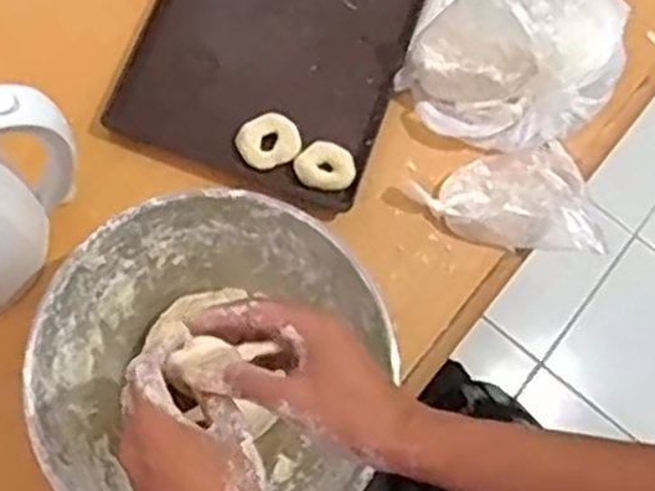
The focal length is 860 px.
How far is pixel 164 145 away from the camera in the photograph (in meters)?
0.75

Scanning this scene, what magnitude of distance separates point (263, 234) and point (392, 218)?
134 millimetres

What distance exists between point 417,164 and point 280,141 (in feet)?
0.42

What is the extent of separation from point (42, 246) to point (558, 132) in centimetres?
47.2

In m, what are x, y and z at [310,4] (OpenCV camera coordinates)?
(-0.017, -0.236, 0.820)

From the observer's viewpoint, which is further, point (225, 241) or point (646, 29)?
point (646, 29)

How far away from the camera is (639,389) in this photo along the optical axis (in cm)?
156.5

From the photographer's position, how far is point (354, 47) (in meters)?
0.81

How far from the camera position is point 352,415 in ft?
1.62

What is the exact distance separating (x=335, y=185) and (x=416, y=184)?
2.81 inches

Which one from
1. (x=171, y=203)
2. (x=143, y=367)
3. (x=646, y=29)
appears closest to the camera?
(x=143, y=367)

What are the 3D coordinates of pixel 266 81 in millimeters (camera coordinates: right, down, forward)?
(-58, -156, 796)

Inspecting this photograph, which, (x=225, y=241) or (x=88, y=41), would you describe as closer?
(x=225, y=241)

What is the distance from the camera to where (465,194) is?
0.78 m

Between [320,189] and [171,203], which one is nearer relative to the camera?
[171,203]

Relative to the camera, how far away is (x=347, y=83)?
807 millimetres

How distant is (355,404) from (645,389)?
1202mm

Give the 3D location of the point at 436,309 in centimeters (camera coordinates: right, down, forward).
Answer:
(9.1, 5.2, 75.8)

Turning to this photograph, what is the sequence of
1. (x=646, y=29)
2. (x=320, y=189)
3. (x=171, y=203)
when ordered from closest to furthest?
(x=171, y=203) → (x=320, y=189) → (x=646, y=29)

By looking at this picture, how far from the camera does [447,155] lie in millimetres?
807

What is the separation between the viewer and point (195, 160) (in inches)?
29.85

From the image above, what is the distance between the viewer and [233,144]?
77.0cm

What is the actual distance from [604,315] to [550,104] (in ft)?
2.85
